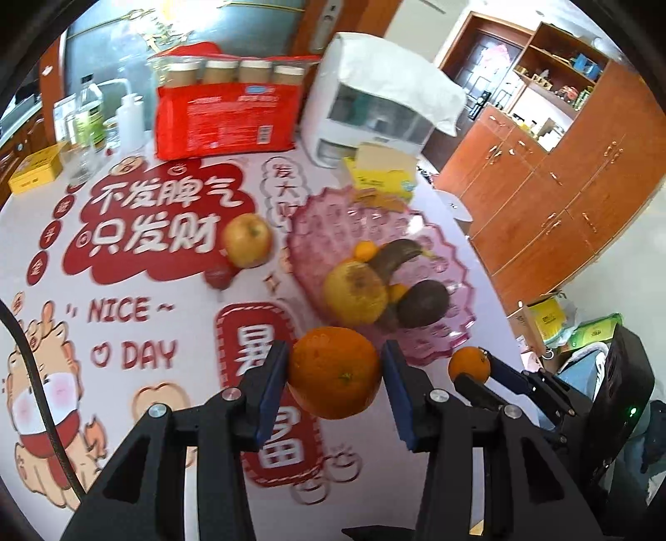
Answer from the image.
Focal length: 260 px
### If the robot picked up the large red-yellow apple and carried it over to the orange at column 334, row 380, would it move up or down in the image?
down

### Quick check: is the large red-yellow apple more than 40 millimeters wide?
yes

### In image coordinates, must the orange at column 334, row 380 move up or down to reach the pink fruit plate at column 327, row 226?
up

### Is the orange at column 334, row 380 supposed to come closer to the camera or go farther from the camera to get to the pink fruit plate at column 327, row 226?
farther

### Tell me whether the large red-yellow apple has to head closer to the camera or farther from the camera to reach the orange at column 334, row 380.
closer

